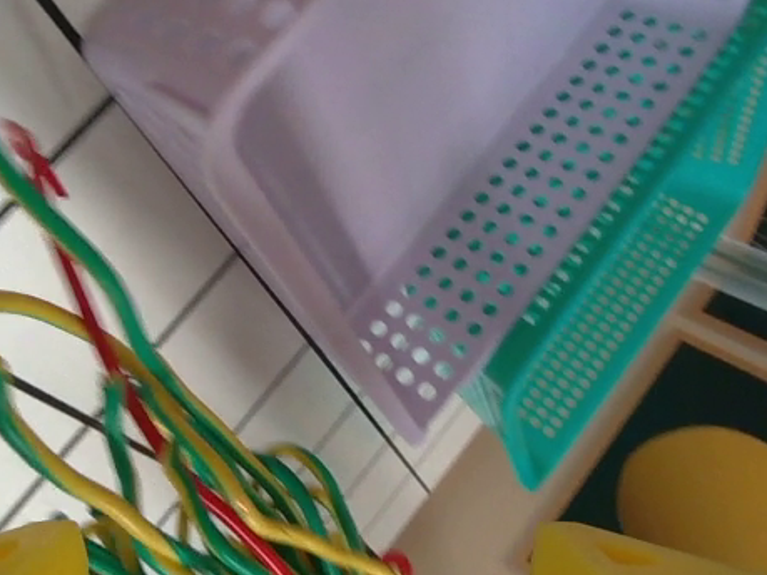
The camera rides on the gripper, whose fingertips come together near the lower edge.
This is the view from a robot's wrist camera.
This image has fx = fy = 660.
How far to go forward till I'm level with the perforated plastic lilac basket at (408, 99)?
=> 11.0 inches
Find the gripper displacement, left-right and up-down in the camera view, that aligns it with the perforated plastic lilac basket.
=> 2.1 inches right, then 0.8 inches up
